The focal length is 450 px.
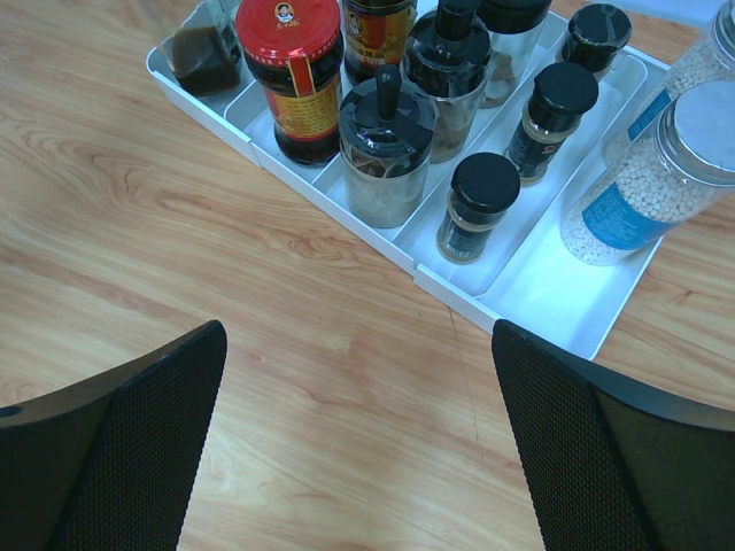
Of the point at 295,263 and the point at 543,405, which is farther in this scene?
the point at 295,263

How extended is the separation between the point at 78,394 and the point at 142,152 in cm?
38.1

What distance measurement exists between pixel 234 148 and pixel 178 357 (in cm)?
32.9

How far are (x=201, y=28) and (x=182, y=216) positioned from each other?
0.154 metres

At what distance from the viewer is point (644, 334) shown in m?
0.346

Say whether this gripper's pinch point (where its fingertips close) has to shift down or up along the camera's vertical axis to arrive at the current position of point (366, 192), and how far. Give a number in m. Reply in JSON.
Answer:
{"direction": "up", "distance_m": 0.078}

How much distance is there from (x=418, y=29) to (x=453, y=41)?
0.093ft

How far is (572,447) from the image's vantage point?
95mm

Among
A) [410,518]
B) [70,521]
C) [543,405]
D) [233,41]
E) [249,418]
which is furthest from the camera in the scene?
[233,41]

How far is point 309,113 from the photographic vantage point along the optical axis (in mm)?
321

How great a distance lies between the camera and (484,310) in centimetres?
31.3

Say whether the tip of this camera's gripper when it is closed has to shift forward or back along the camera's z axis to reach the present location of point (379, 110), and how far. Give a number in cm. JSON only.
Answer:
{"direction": "forward", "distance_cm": 12.1}

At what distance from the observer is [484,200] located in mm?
266

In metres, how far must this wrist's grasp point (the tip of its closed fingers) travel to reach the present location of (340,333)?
0.208

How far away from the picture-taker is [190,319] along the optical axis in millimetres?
362

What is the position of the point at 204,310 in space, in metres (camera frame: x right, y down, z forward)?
(-0.129, 0.030, 0.364)

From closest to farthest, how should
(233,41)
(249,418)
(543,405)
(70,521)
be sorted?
(70,521) → (543,405) → (249,418) → (233,41)

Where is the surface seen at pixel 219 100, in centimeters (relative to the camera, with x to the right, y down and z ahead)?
(-13.2, -16.1, 41.1)

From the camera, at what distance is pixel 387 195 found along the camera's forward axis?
12.57 inches

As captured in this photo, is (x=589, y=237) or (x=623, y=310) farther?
(x=623, y=310)

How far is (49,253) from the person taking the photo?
384mm

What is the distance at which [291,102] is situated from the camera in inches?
12.14

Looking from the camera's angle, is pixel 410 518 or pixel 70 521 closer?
pixel 70 521

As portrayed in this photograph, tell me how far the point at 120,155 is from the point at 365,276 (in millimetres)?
258

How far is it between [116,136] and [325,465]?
0.352 meters

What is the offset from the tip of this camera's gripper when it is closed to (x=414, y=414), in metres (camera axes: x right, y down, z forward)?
(0.040, 0.086, 0.185)

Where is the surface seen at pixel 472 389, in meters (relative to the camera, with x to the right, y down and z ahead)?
(0.084, 0.089, 0.339)
